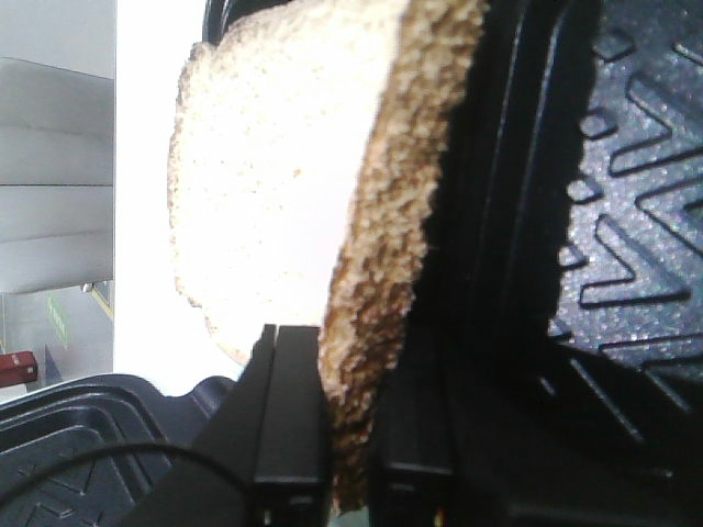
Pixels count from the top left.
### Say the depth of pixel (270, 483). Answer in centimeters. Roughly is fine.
Roughly 7 cm.

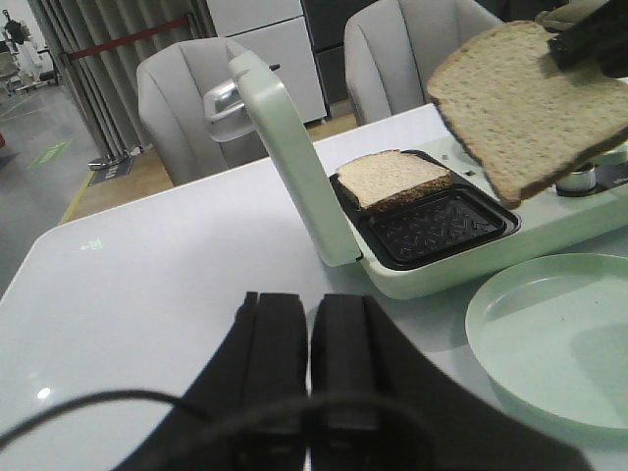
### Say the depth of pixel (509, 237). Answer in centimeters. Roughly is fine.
Roughly 43 cm.

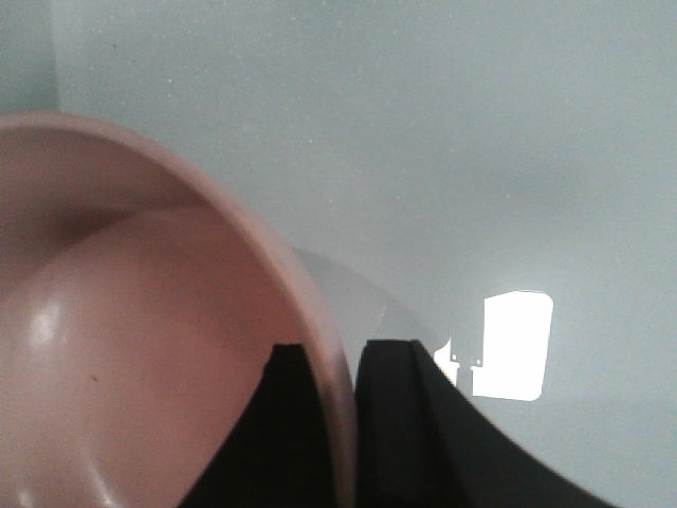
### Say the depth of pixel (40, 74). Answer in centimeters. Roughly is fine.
Roughly 17 cm.

